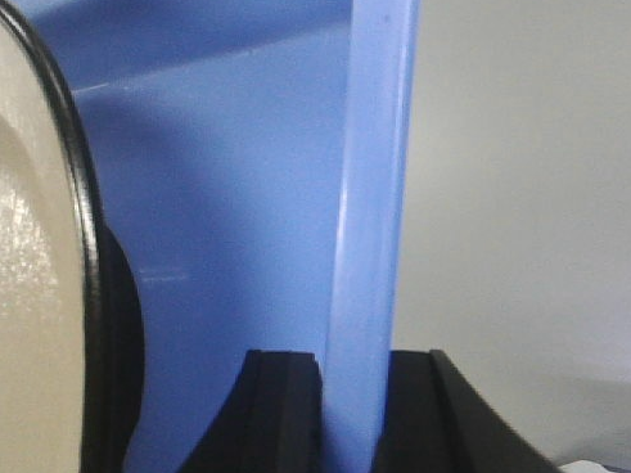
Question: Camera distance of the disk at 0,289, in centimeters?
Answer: It's about 21.4 cm away.

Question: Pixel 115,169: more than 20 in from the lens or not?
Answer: Nope.

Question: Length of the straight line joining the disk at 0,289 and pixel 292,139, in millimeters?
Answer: 106 mm or so.

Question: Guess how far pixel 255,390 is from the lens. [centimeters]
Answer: Roughly 11.0 cm.

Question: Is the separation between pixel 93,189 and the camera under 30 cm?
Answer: Yep.

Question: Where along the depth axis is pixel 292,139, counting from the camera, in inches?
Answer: Maybe 8.4 in.

